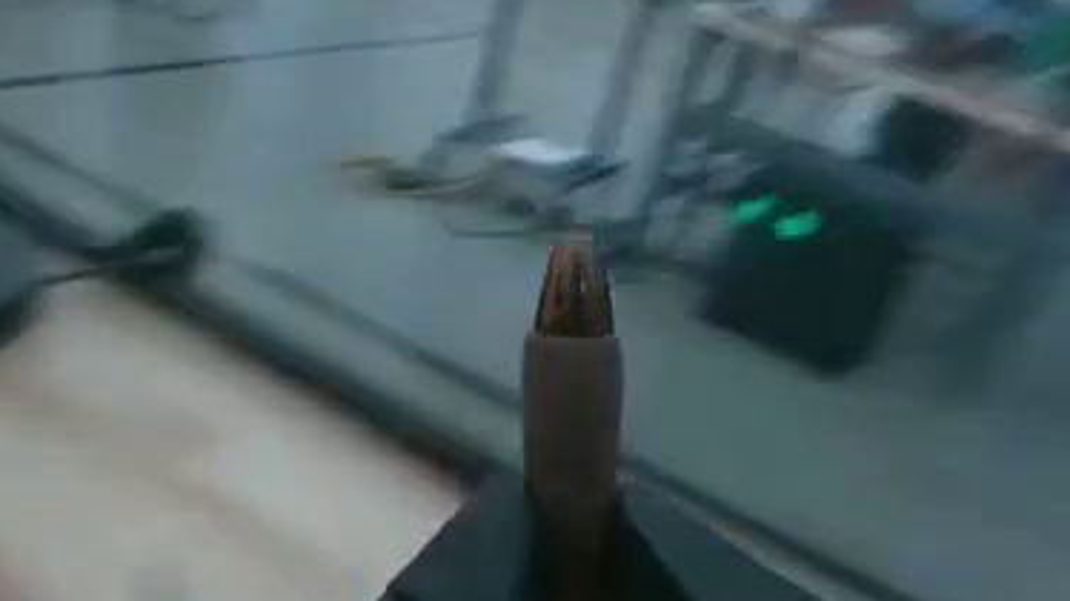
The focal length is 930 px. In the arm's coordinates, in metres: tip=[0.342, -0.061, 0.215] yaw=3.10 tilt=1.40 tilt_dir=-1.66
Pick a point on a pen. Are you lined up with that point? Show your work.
Pen: at (567, 407)
Where the gripper would land, going straight down: (571, 511)
Gap right in the image ≈ -0.007 m
Gap up in the image ≈ -0.004 m
Image right, in the arm's axes = (cos(yaw), sin(yaw)) = (cos(3.10), sin(3.10)) = (-0.999, 0.042)
Image up, in the arm's axes = (-sin(yaw), cos(yaw)) = (-0.042, -0.999)
Move = gap right · image right + gap up · image up = -0.007 · (-0.999, 0.042) + (-0.004) · (-0.042, -0.999) = (0.007, 0.004) m
Target = tip + move = (0.342, -0.061) + (0.007, 0.004) = (0.349, -0.057) m
Length of the move = √(0.007² + 0.004²) = 0.008 m
Lined up (within 0.02 m)? 0.008 < 0.02, so yes
